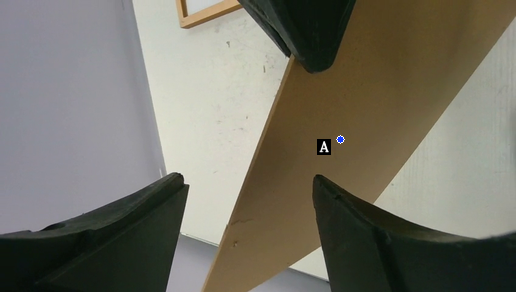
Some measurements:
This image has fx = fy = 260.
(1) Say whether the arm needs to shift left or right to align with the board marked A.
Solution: The answer is right.
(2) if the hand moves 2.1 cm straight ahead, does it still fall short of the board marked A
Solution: yes
